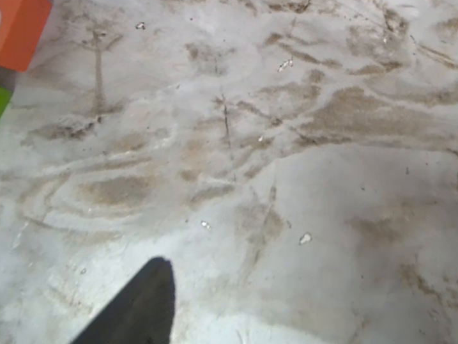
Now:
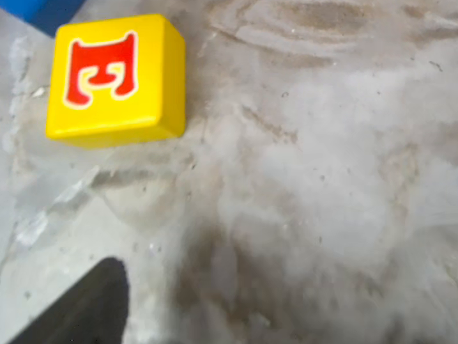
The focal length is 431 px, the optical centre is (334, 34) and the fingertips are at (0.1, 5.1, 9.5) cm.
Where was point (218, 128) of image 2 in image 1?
[31, 309]
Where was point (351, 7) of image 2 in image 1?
[137, 179]
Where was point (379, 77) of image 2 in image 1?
[159, 242]
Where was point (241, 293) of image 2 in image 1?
out of view
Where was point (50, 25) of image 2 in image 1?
out of view
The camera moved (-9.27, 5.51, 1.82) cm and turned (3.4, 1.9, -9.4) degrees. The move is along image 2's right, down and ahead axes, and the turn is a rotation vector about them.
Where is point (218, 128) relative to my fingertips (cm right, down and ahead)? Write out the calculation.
Same point in image 1: (31, 309)
Lens distortion: small
Corrected for the turn = (31, 309) rotated by (-3.4, -1.9, 9.4) degrees = (-49, 295)
Disparity in x = -49 - 218 = -267 px
Pixels from centre = -49 - 334 = -383 px
Depth = (focal length × move right - pixels from centre × move ahead) / disparity = (431 × (-9.27) - (-383) × 1.82) / (-267) = (-3995.37 - (-697.06)) / (-267) = -3298.31 / (-267) = 12.4 cm
Right of the camera ≈ -3.3 cm
Down from the camera ≈ 2.5 cm
From the fingertips = (right, down, depth) - fingertips = (-3.3, 2.5, 12.4) - (0.1, 5.1, 9.5) = (-3.4, -2.6, 2.9) cm
Is that point where the fingertips would close? no
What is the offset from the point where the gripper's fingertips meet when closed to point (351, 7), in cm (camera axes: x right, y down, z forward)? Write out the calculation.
Same point in image 1: (137, 179)
Lens distortion: small
Corrected for the turn = (137, 179) rotated by (-3.4, -1.9, 9.4) degrees = (91, 174)
Disparity in x = 91 - 351 = -260 px
Pixels from centre = 91 - 334 = -243 px
Depth = (focal length × move right - pixels from centre × move ahead) / disparity = (431 × (-9.27) - (-243) × 1.82) / (-260) = (-3995.37 - (-442.26)) / (-260) = -3553.11 / (-260) = 13.7 cm
Right of the camera = (x - centre x) × depth / focal length = (351 - 334) × 13.7 / 431 = 0.5 cm
Down from the camera = (y - centre y) × depth / focal length = (7 - 34) × 13.7 / 431 = -0.9 cm
From the fingertips = (right, down, depth) - fingertips = (0.5, -0.9, 13.7) - (0.1, 5.1, 9.5) = (0.4, -6.0, 4.2) cm
Is that point where the fingertips would close? no
